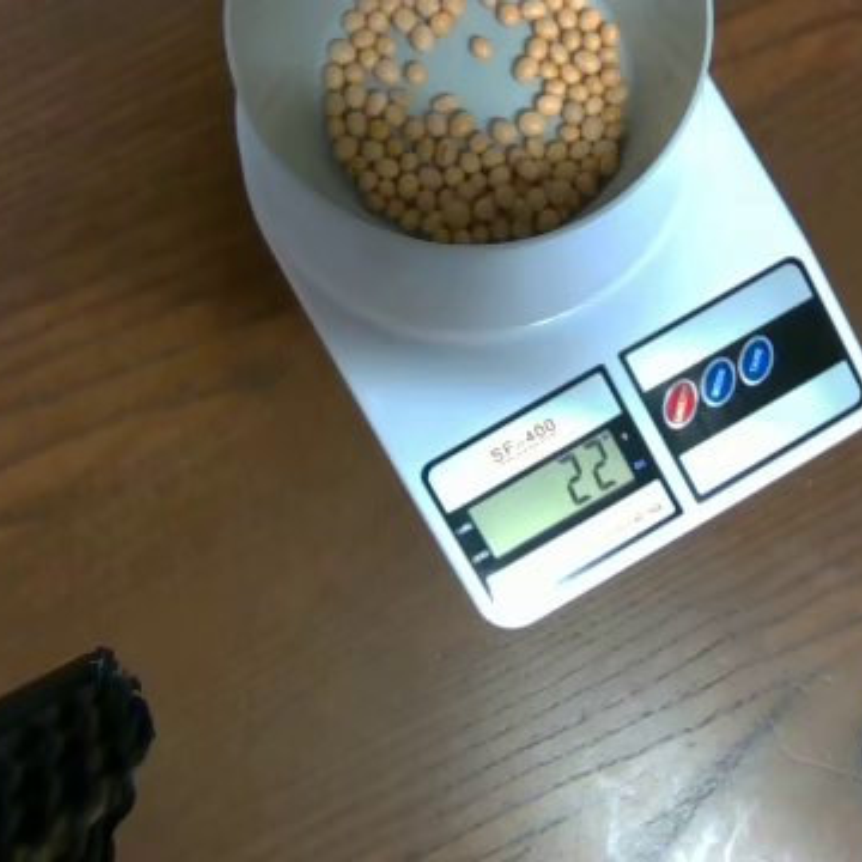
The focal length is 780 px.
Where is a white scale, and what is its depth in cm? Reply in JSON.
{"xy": [578, 434], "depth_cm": 25.0}
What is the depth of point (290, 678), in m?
0.26
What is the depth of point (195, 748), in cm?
26.1
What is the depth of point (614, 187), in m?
0.21
